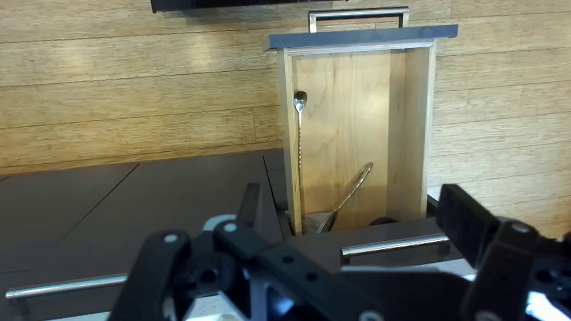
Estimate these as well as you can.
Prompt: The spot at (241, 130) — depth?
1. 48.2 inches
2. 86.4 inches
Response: 1. 48.2 inches

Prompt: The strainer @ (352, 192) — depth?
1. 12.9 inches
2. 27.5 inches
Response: 2. 27.5 inches

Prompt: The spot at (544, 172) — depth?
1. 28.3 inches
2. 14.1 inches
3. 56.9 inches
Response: 3. 56.9 inches

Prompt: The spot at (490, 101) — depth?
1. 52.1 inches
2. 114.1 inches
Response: 1. 52.1 inches

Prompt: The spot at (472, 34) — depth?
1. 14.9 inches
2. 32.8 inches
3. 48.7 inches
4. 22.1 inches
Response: 3. 48.7 inches

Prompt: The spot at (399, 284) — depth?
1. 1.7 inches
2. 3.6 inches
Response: 2. 3.6 inches

